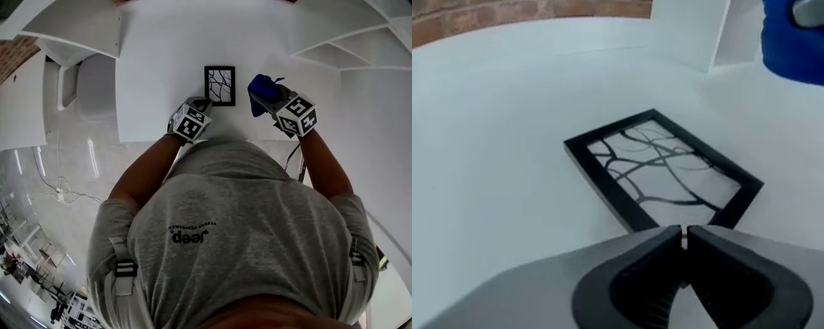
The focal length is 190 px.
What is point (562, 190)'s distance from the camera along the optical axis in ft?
0.523

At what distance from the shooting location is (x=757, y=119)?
8.66 inches

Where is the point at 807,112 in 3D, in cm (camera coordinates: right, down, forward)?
(34.7, -8.8, 23.0)

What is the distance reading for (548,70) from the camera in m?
0.340

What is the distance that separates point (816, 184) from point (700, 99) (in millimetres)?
201

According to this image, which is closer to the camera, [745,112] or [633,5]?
[745,112]

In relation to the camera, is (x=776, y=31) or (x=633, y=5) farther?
(x=633, y=5)

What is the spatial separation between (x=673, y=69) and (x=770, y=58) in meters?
0.284

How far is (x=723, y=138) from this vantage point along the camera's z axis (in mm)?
194

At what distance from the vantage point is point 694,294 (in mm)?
116

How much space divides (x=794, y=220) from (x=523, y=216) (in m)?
0.214

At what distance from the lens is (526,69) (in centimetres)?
34.7

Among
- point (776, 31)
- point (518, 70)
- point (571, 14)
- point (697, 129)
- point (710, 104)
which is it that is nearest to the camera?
point (776, 31)

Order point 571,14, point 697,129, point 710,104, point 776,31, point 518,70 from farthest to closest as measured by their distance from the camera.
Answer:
point 571,14
point 518,70
point 710,104
point 697,129
point 776,31

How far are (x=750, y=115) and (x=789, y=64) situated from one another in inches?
6.26

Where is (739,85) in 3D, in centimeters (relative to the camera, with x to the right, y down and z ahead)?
(24.1, -16.1, 31.2)

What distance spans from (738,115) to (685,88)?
0.103 m

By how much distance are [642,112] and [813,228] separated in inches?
8.56

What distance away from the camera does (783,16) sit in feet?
0.239

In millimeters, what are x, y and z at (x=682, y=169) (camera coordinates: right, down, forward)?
(56, 6, 164)

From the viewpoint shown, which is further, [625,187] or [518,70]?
[518,70]

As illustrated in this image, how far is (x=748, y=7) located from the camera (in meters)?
0.363

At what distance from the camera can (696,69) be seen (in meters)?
0.368
